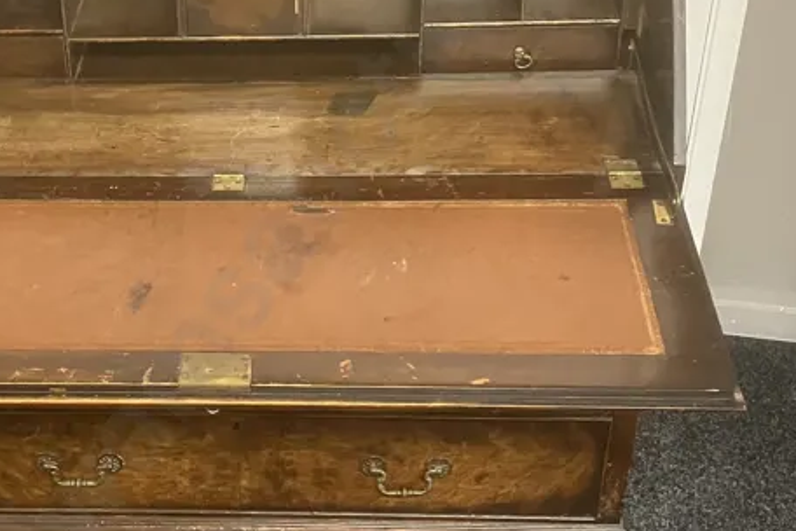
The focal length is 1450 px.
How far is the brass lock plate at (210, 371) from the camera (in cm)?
124.8
